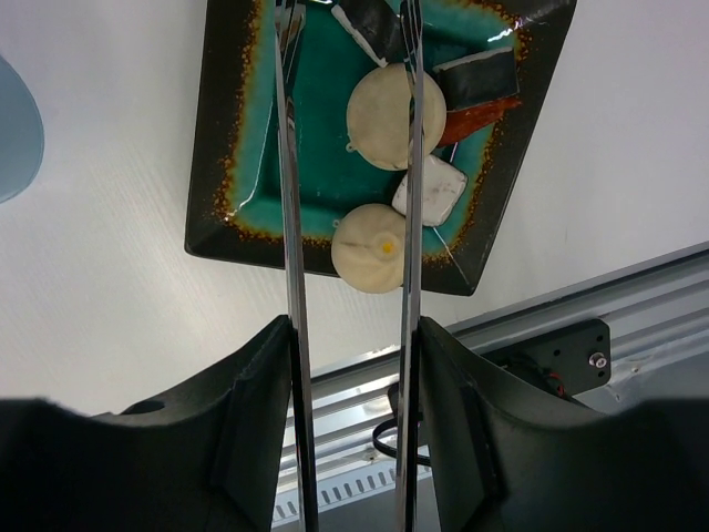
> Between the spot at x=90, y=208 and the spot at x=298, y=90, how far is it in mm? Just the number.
157
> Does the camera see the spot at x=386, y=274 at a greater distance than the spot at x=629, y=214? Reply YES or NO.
NO
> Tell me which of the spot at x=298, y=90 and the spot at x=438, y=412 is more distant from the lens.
spot at x=298, y=90
